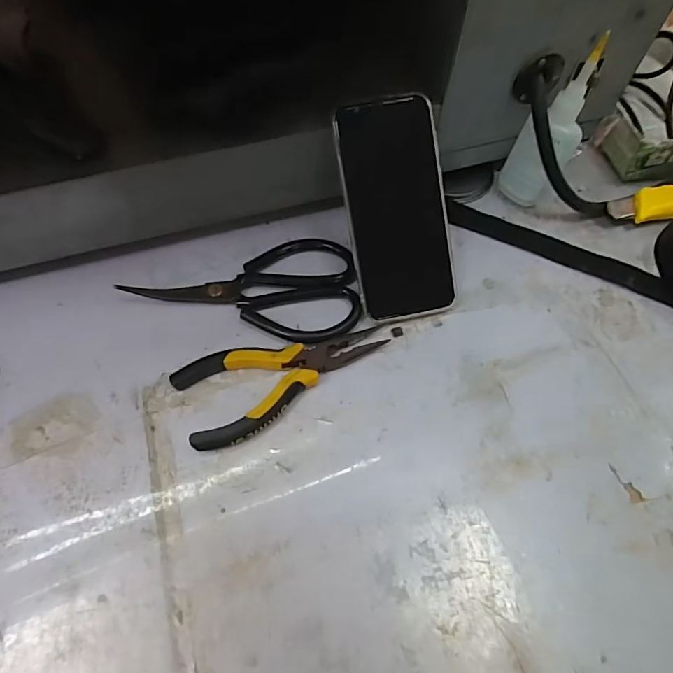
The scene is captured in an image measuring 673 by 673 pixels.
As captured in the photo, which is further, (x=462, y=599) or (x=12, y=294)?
(x=12, y=294)

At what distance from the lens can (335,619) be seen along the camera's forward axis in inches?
10.34

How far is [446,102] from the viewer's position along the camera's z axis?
0.349 meters

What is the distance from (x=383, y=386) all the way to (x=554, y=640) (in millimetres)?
182

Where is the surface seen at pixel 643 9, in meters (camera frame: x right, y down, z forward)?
(0.232, -0.247, 0.340)

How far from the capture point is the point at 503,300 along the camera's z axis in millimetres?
372

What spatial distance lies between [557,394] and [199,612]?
0.278 m

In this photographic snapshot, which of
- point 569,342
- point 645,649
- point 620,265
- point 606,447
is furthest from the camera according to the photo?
point 620,265

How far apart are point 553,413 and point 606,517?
7.2 centimetres

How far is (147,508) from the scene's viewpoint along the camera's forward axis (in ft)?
0.953

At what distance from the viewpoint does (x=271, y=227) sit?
0.411m

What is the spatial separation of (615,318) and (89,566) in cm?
41.8

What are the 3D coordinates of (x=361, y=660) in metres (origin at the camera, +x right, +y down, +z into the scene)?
(0.014, 0.183, 0.254)

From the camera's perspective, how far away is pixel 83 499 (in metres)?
0.295

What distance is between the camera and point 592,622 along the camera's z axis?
263 mm

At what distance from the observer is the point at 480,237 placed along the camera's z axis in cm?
40.5

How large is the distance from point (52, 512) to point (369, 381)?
229 mm

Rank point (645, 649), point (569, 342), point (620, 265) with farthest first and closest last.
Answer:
point (620, 265), point (569, 342), point (645, 649)

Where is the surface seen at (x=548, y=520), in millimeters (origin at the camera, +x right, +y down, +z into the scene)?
(136, 118, 288)

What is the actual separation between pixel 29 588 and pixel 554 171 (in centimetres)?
47.8

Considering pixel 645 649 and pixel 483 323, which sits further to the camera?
pixel 483 323

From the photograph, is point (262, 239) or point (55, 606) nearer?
point (55, 606)

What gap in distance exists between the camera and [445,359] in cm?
34.6
